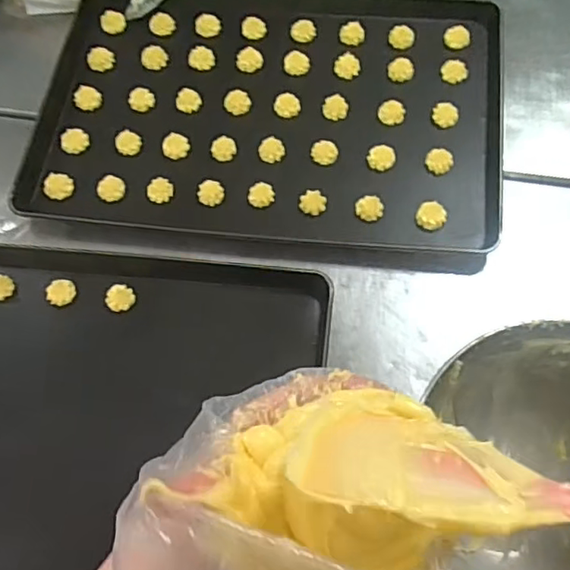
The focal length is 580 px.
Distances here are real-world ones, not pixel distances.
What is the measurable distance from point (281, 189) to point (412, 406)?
0.51 m

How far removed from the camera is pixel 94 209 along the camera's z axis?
751 millimetres

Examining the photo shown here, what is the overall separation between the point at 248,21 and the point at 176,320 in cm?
46.0

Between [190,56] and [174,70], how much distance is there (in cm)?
3.1

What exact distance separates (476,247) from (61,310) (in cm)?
49.6

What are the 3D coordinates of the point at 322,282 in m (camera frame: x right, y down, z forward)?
(0.044, -0.002, 0.667)

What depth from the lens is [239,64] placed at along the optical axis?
0.83 metres

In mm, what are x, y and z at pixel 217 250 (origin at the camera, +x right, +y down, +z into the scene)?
(-82, -42, 714)

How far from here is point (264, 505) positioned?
0.807 feet

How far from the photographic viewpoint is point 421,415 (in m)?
0.25

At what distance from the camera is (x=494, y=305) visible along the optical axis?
0.65 metres

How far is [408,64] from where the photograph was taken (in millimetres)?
798

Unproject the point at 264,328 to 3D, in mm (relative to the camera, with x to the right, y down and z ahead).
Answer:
(-23, 51, 666)

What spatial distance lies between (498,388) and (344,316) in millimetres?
194

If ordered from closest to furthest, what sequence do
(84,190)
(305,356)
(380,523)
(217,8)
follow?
(380,523) < (305,356) < (84,190) < (217,8)

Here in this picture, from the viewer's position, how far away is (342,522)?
0.23 meters

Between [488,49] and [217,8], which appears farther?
[217,8]

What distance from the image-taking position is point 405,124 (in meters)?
0.76

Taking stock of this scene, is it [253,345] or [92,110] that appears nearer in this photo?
[253,345]

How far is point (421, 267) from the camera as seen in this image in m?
0.68

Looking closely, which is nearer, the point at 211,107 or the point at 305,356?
the point at 305,356

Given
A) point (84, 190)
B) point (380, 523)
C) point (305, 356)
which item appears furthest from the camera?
point (84, 190)

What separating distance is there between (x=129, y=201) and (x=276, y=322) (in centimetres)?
25.6
